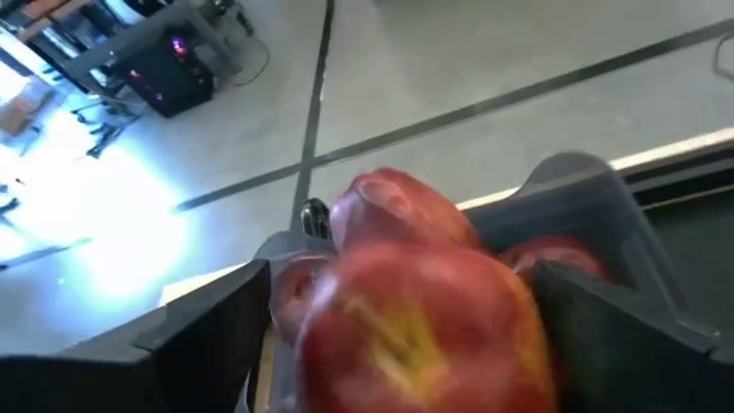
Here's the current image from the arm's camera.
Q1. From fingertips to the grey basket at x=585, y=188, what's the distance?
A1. Distance from the claw tips to the grey basket at x=585, y=188 is estimated at 11.8 cm.

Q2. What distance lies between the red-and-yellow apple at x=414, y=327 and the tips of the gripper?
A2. From the fingertips, the distance to the red-and-yellow apple at x=414, y=327 comes to 3.5 cm.

